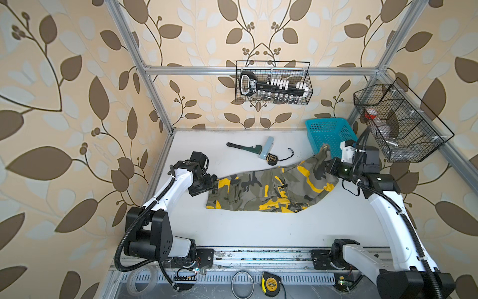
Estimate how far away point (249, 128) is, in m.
1.266
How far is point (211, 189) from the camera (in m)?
0.784
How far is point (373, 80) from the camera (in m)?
0.955
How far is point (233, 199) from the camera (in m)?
0.878
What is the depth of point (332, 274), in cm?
72.6
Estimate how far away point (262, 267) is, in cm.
74.9
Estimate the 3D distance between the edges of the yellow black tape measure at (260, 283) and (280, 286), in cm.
7.4
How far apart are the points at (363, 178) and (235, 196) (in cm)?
54.2
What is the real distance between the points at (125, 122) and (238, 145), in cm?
59.2
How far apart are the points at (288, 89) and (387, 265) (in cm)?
70.7
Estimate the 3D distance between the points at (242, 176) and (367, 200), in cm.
57.2
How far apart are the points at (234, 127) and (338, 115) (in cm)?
68.3
